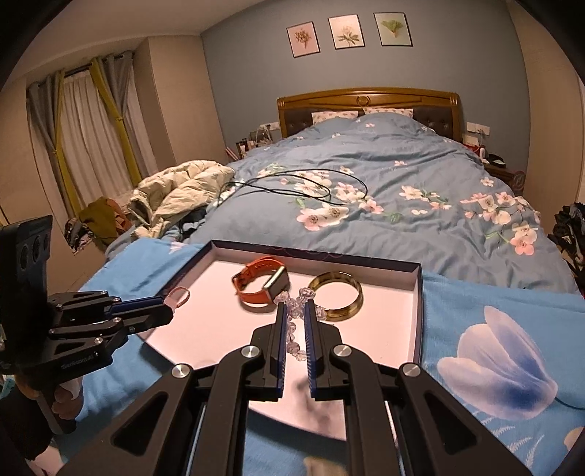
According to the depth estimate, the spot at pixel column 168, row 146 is 2.00m from the camera.
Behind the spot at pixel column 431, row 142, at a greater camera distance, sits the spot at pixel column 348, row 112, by 0.63m.
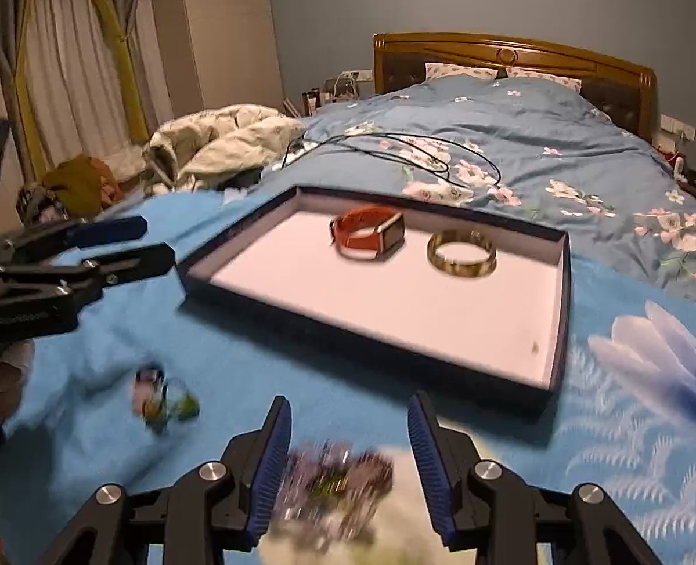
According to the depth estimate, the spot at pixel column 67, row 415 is 0.19m from the camera.
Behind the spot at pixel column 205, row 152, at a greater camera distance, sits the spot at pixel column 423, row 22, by 1.02m.
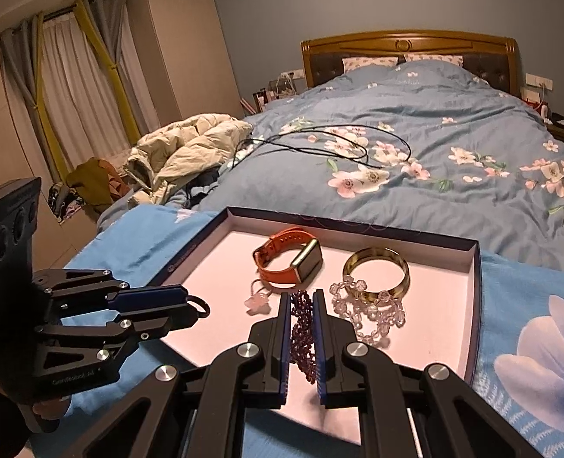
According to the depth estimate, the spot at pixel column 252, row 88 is 2.62m from the camera.
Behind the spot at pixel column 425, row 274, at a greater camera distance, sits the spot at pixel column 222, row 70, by 2.24m.
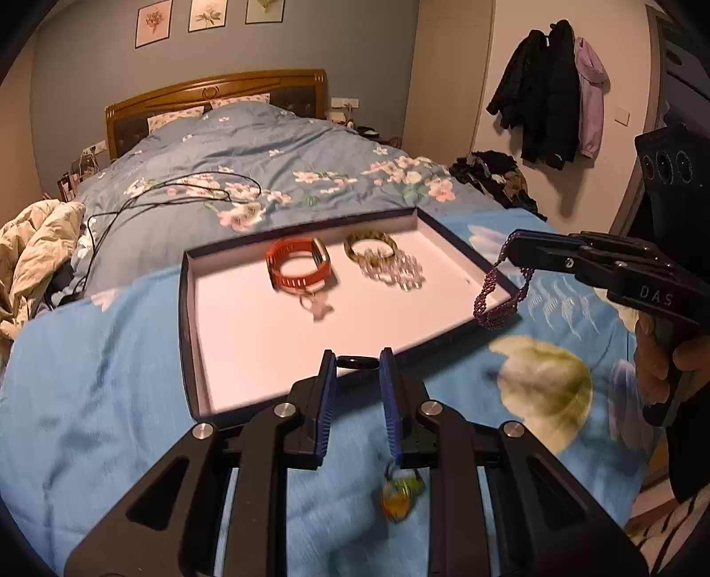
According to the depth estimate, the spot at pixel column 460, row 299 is 0.27m from the camera.
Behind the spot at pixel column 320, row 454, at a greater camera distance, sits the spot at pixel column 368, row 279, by 0.21m.
